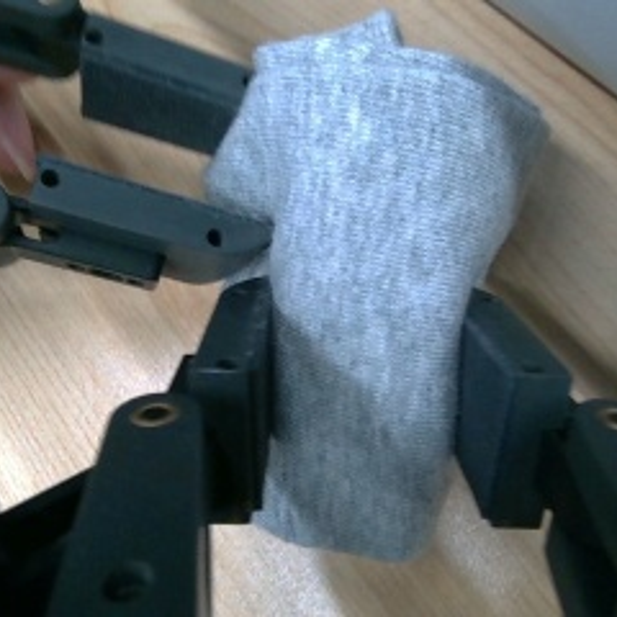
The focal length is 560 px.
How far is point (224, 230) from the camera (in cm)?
9.5
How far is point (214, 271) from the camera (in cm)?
10.2
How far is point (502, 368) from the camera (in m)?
0.069
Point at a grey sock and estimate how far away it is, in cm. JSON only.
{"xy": [381, 145], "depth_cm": 7.4}
